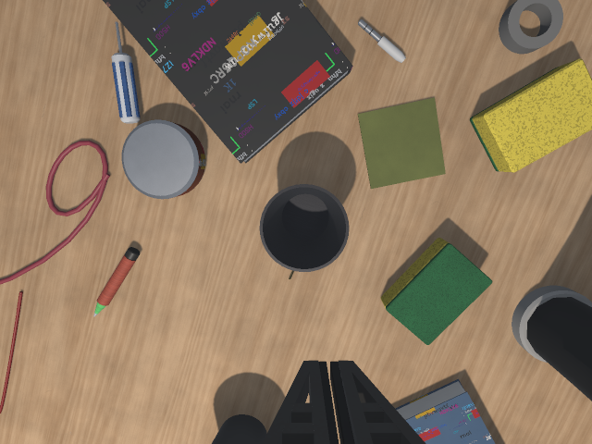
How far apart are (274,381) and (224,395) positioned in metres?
0.07

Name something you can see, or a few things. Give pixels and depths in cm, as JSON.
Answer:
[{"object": "sponge", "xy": [435, 290], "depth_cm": 40.7}, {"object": "screwdriver", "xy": [125, 84], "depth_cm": 40.0}, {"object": "tile", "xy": [401, 143], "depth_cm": 41.6}, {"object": "plug", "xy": [383, 43], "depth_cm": 39.3}, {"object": "can", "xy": [163, 159], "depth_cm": 39.8}, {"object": "cup", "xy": [304, 228], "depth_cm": 43.5}]

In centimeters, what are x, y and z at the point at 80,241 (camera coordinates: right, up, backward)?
(-26.4, -2.4, -45.3)

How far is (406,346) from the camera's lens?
45.8cm

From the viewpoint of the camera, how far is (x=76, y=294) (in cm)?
46.5

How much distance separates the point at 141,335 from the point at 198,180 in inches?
8.44

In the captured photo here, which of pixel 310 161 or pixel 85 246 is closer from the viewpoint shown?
pixel 310 161

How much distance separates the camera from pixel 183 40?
37.9 cm

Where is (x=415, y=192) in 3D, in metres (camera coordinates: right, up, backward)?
(0.138, 0.034, -0.427)

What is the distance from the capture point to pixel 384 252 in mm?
440

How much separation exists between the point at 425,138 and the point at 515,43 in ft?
0.41

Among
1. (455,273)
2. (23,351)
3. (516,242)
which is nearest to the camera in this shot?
(455,273)

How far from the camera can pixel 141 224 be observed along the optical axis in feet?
1.47

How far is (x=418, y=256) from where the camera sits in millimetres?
439

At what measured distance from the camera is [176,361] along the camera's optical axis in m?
0.47

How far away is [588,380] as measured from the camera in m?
0.33

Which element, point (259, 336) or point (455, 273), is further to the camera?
point (259, 336)

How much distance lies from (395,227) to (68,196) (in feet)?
1.28
